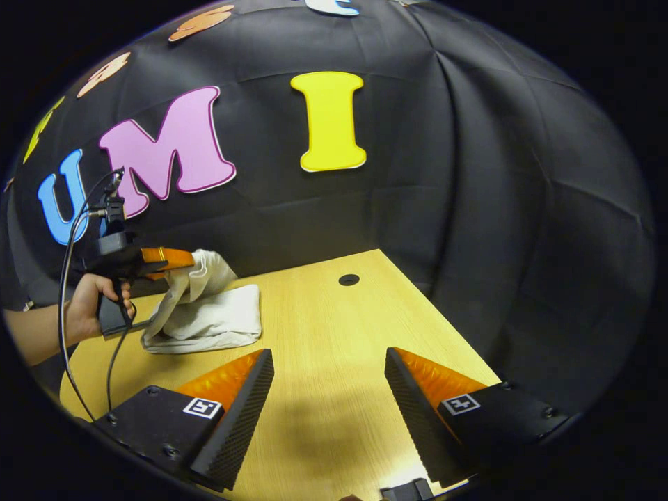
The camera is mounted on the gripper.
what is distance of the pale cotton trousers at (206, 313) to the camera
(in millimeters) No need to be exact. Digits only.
428
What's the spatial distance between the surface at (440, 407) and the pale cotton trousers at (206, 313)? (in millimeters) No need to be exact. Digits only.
504
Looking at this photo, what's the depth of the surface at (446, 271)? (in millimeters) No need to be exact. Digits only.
569
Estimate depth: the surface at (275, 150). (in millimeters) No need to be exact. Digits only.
446
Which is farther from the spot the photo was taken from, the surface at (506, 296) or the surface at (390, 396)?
surface at (506, 296)
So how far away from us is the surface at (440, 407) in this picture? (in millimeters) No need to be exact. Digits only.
63
